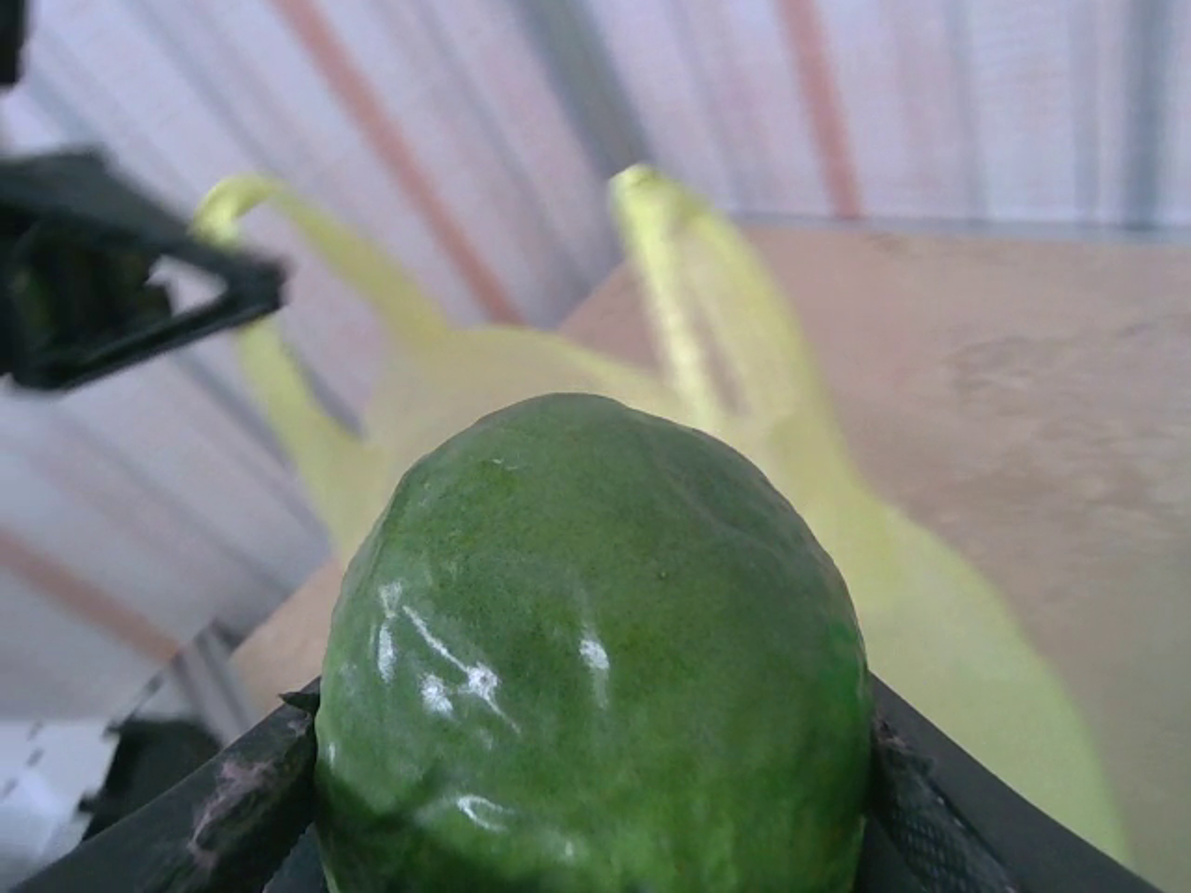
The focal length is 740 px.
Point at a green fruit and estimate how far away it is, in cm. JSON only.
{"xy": [598, 678], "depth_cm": 7.0}
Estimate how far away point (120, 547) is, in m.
0.708
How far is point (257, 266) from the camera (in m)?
0.220
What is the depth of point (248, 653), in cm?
71.2
